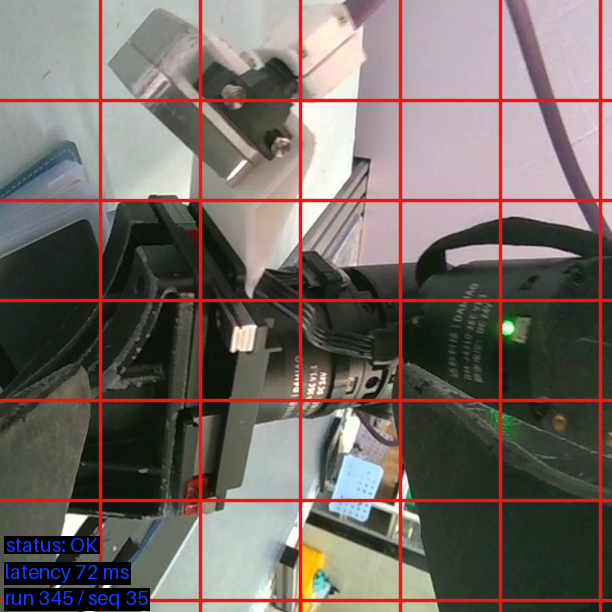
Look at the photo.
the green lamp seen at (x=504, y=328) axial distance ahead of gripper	1.2 cm
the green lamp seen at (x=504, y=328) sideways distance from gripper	Right 7.4 cm
